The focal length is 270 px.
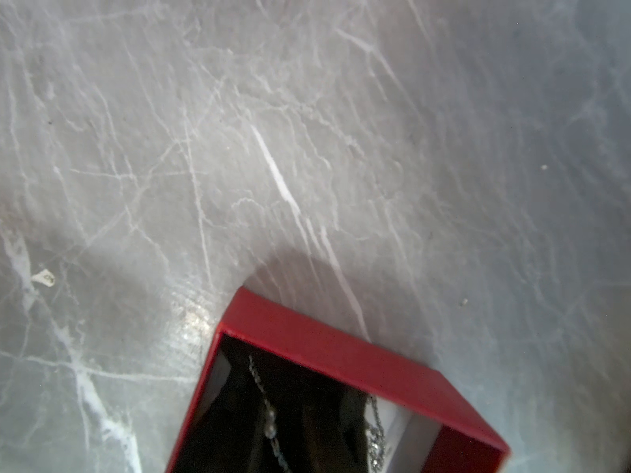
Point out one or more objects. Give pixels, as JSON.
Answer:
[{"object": "necklace", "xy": [269, 418]}]

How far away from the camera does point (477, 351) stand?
0.360 feet

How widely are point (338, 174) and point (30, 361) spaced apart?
0.13 metres

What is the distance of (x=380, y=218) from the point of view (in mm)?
99

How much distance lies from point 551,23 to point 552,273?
0.266ft

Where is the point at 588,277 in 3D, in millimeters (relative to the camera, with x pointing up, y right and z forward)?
(-14, 99, 112)

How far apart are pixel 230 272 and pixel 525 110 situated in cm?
11.7

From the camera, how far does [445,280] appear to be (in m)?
0.10

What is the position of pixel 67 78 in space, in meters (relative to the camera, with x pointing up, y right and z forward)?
(0.050, -0.084, 0.079)

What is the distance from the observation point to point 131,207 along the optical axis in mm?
86

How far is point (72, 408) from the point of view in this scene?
0.300 feet

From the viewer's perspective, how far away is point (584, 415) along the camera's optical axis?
118 mm

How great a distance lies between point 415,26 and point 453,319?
0.10m

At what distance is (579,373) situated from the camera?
0.380 feet

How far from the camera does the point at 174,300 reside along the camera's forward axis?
0.09m
